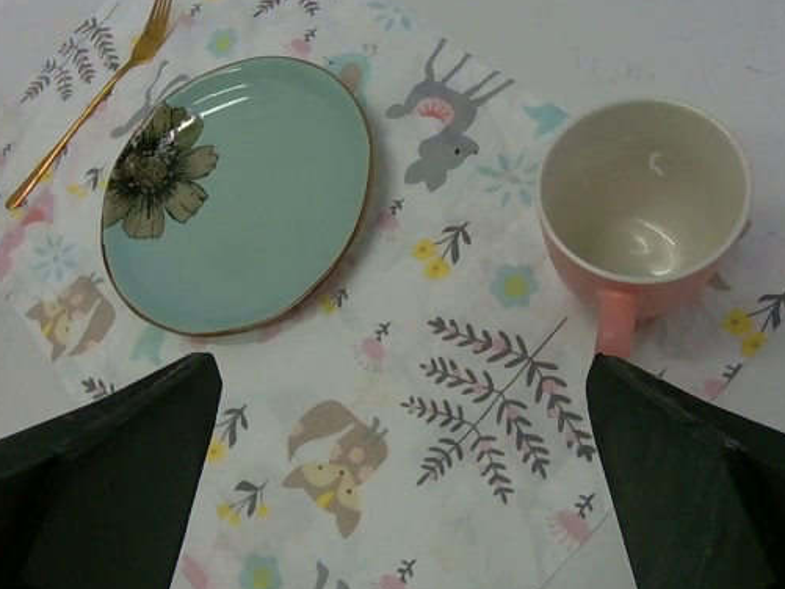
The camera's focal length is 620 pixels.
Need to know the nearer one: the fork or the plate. the plate
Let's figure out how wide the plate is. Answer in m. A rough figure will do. about 0.20 m
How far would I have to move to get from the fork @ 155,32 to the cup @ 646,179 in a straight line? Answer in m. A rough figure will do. about 0.40 m
